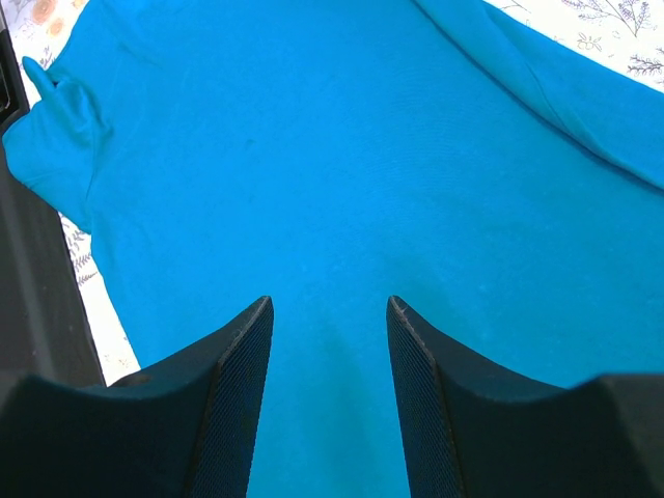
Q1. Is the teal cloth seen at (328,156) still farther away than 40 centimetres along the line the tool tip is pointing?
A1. no

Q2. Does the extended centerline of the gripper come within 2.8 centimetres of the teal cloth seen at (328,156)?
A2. no

